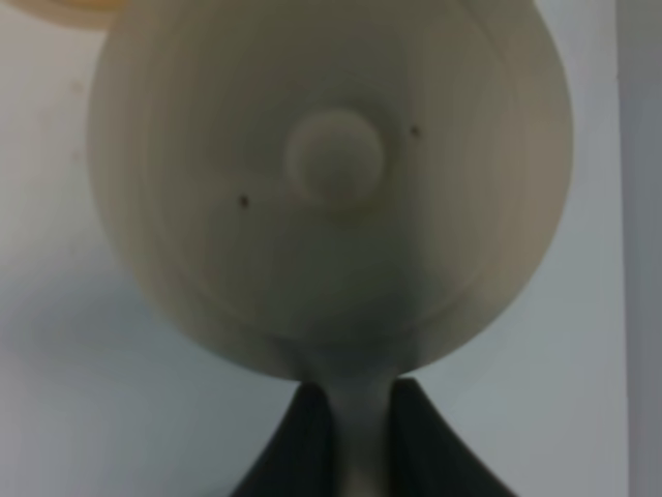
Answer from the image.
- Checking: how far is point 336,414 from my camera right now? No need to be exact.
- 11 cm.
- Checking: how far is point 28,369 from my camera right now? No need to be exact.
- 17 cm.
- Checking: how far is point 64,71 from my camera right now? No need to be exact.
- 16 cm.
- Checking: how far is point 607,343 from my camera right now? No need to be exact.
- 35 cm.
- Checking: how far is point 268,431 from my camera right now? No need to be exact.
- 22 cm.
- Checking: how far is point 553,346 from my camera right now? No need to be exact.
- 31 cm.
